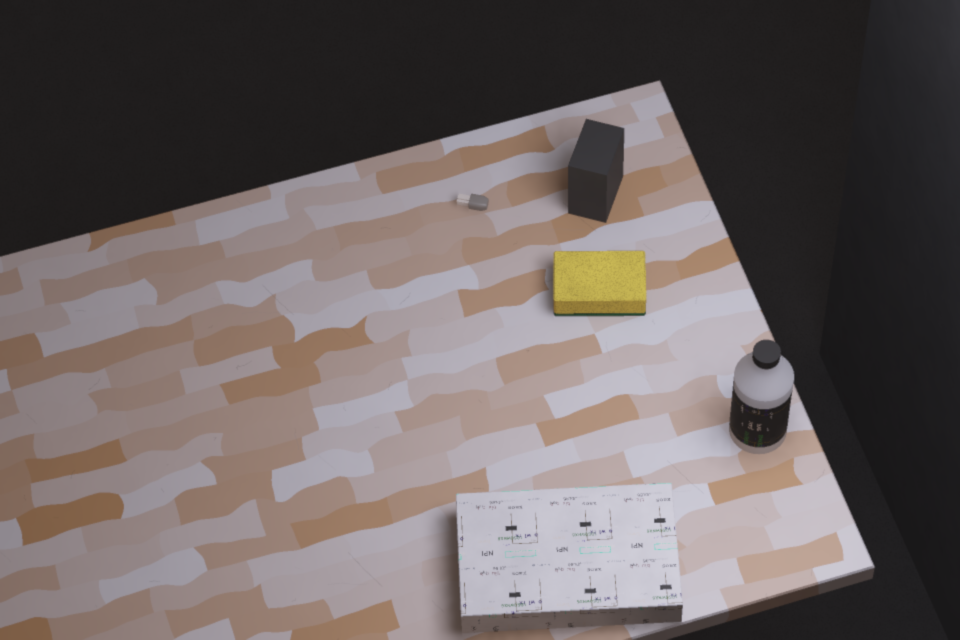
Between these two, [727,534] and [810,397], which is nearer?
[727,534]

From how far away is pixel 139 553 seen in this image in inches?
116.90

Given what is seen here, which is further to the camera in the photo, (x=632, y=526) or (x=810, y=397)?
(x=810, y=397)

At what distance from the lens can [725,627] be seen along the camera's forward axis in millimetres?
3774

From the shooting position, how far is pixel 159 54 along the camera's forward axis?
4.357 metres

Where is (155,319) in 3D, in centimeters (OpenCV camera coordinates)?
(-37.9, -0.1, 313.5)

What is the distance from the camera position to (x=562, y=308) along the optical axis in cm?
310.6

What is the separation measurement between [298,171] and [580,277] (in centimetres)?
120.0

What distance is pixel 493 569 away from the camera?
2.899 meters

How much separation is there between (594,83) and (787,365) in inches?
56.87

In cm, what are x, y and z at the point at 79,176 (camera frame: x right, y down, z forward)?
(-63.0, -22.6, 422.9)

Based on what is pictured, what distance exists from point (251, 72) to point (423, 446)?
144.0 cm

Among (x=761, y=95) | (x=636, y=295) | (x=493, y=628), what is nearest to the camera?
(x=493, y=628)

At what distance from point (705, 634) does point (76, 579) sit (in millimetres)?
1125

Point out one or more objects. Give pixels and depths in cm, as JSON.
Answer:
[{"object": "box", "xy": [595, 170], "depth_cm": 311.2}]

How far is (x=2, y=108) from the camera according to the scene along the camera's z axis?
4306 mm

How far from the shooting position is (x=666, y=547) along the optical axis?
9.538 ft

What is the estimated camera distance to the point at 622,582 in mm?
2886
